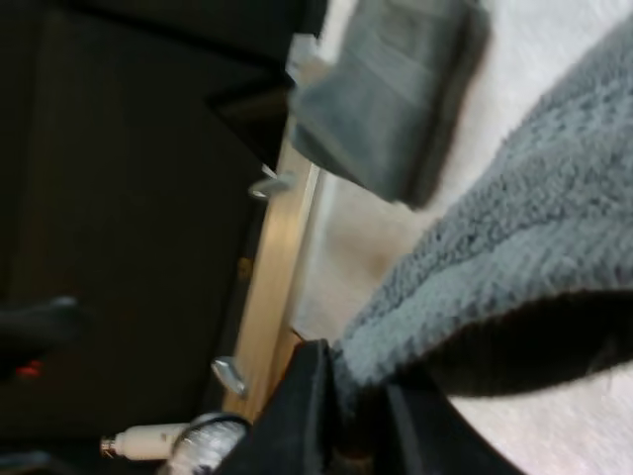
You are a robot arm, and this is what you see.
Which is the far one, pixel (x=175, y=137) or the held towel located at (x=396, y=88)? Pixel (x=175, y=137) is the more distant one.
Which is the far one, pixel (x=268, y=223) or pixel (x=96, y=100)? Farther: pixel (x=96, y=100)
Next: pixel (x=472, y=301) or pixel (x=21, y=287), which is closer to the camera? Pixel (x=472, y=301) is in front.
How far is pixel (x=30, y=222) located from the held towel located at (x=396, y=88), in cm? About 85.3 centimetres, straight-line.
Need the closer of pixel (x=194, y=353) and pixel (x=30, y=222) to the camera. That's pixel (x=30, y=222).
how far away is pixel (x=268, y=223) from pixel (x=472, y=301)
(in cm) It comes to 54.9 centimetres.
